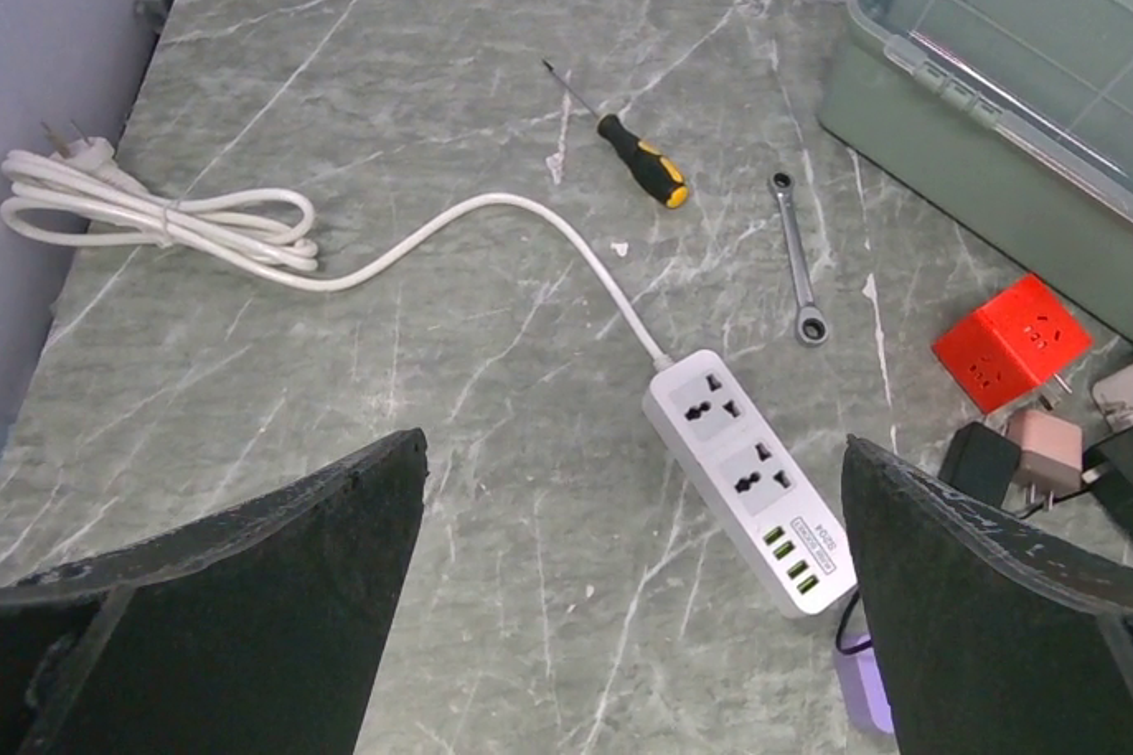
Q: narrower than 2.4 centimetres, the white power strip located at (782, 525)?
A: no
Q: How much distance separates the camera from the purple power strip located at (860, 679)? No need to be exact. Say it as you would aloud.
A: thirty-seven centimetres
Q: From end to end, how long is the white power strip located at (782, 525)? No need to be exact. Say it as you would aloud.
A: sixteen centimetres
Q: What's the depth of the white power strip located at (782, 525) in this frame? No need to be exact. Say it as you would aloud.
A: thirty-nine centimetres
